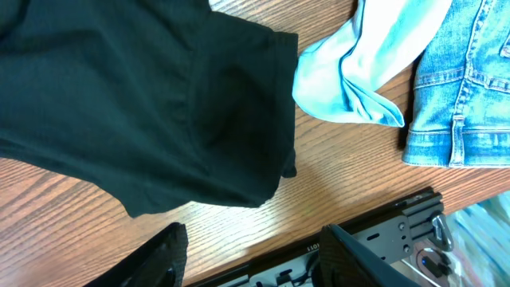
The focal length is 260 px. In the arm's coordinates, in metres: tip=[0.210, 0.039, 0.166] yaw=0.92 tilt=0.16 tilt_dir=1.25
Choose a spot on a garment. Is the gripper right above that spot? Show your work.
Garment: pixel (147, 103)
Going straight down, the gripper lands at: (227, 115)
Offset right in the picture: about -0.072 m
Offset up in the picture: about 0.015 m
Picture right, in the arm's axes = (cos(yaw), sin(yaw)) = (cos(0.92), sin(0.92)) = (0.606, 0.796)
Picture up, in the arm's axes = (-sin(yaw), cos(yaw)) = (-0.796, 0.606)
Move = offset right * picture right + offset up * picture up = -0.072 * (0.606, 0.796) + 0.015 * (-0.796, 0.606) = (-0.056, -0.048) m
Goal = tip + move = (0.210, 0.039) + (-0.056, -0.048) = (0.154, -0.009) m
Length of the move = sqrt((-0.056)^2 + (-0.048)^2) = 0.074 m
Lined up (within 0.02 m)? 0.074 >= 0.02, so no
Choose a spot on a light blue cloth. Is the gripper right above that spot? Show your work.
Light blue cloth: pixel (353, 60)
Going straight down, the gripper lands at: (227, 115)
Offset right in the picture: about 0.115 m
Offset up in the picture: about 0.050 m
Picture right, in the arm's axes = (cos(yaw), sin(yaw)) = (cos(0.92), sin(0.92)) = (0.606, 0.796)
Picture up, in the arm's axes = (-sin(yaw), cos(yaw)) = (-0.796, 0.606)
Move = offset right * picture right + offset up * picture up = 0.115 * (0.606, 0.796) + 0.050 * (-0.796, 0.606) = (0.030, 0.122) m
Goal = tip + move = (0.210, 0.039) + (0.030, 0.122) = (0.240, 0.161) m
Length of the move = sqrt(0.030^2 + 0.122^2) = 0.126 m
Lined up (within 0.02 m)? 0.126 >= 0.02, so no
